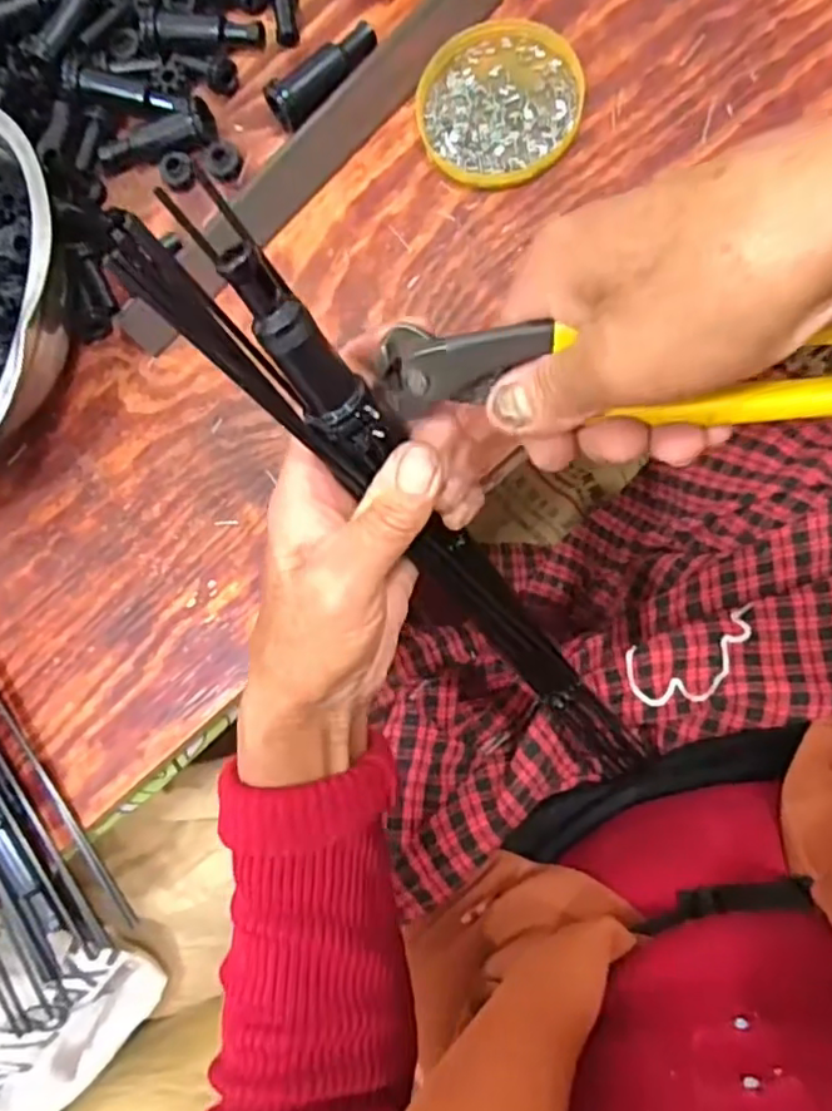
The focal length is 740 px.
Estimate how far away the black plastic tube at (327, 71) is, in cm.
39.7
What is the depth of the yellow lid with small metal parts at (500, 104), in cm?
38.0
